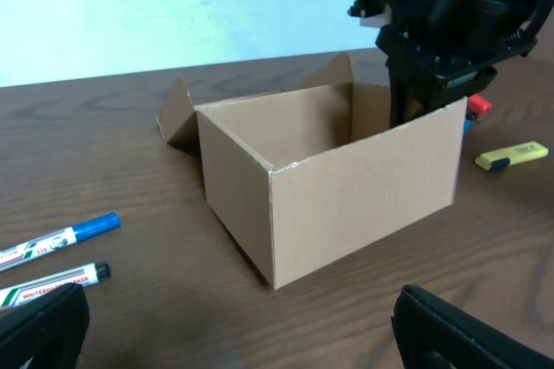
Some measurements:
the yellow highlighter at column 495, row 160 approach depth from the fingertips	0.308 m
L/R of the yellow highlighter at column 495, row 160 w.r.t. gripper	Right
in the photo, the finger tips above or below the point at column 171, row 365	Above
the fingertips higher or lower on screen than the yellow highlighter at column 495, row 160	Lower
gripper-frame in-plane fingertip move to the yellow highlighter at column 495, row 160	Right 0.316 m / down 0.079 m
